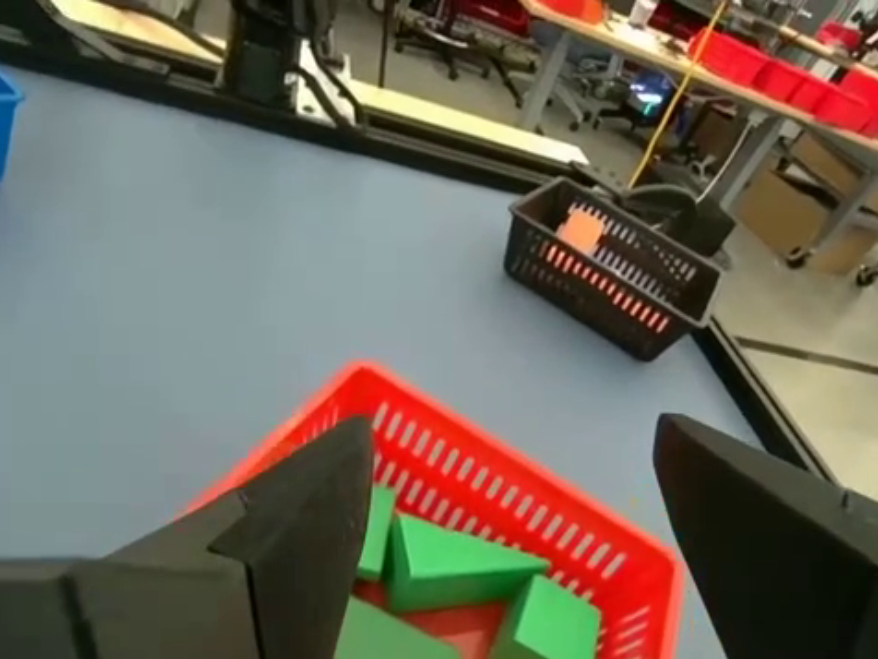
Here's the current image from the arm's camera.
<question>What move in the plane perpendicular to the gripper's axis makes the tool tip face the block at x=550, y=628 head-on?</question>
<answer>24 millimeters right and 118 millimeters down, then it's aligned.</answer>
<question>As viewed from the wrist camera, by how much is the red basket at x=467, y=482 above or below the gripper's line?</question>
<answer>89 millimeters down in the tool frame.</answer>
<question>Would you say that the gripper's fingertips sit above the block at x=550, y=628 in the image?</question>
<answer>Yes.</answer>
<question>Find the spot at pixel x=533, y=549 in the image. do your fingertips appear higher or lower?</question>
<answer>The fingertips are higher in the image.</answer>
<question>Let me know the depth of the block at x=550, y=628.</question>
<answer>214 millimeters from the camera.</answer>
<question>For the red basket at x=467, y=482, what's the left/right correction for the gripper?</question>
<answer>6 millimeters left or so.</answer>
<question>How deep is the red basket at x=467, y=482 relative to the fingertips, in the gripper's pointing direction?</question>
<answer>115 millimeters more.</answer>
